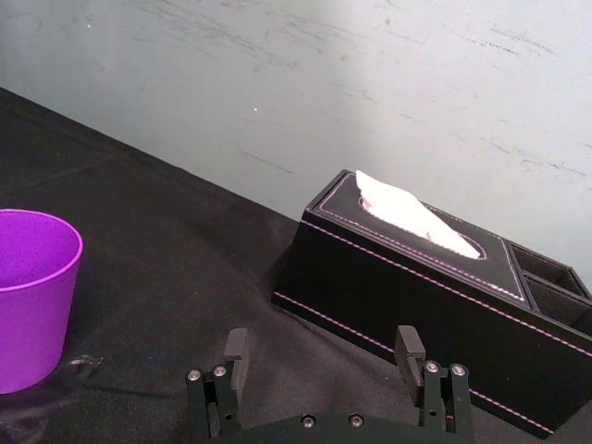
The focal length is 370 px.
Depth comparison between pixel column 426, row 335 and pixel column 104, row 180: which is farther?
Pixel column 104, row 180 sits farther back.
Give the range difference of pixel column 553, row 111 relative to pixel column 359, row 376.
Pixel column 553, row 111 sits 25.6 cm further back.
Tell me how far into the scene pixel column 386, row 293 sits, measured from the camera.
Roughly 27.2 cm.
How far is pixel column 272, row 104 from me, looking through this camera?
67.0 cm or so.
